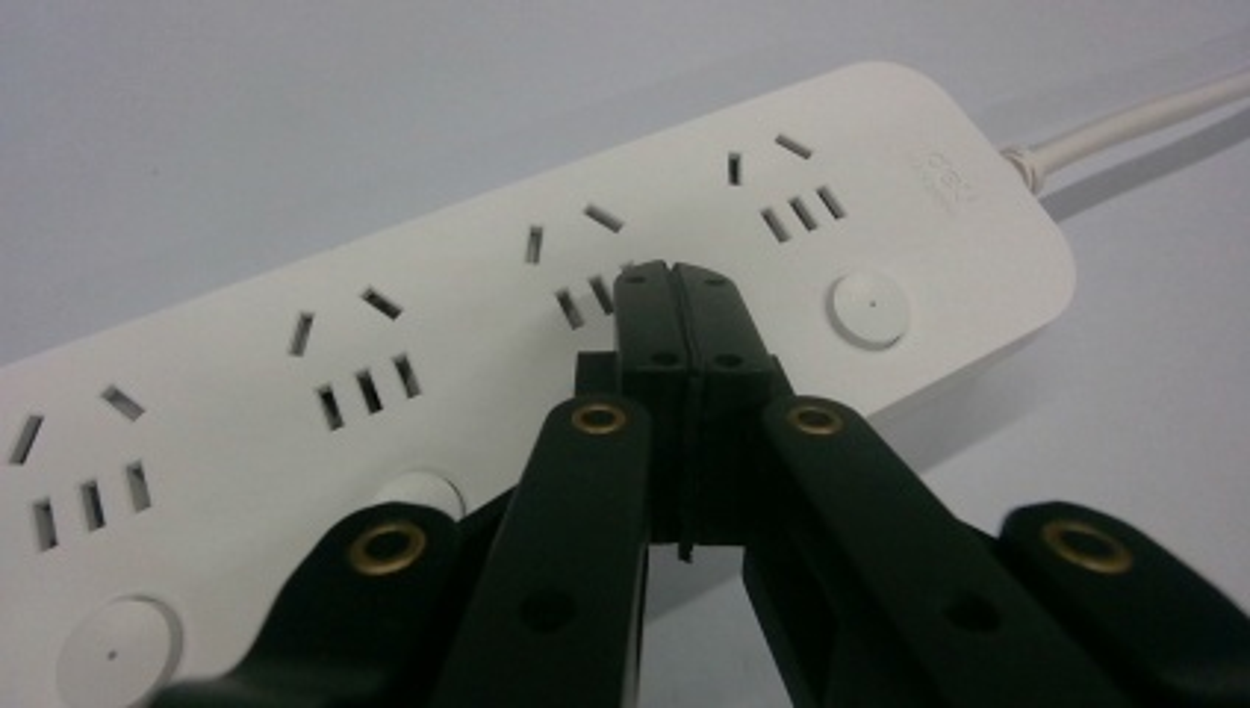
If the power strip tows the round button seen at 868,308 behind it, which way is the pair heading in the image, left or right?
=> left
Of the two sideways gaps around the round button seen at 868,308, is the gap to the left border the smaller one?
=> no
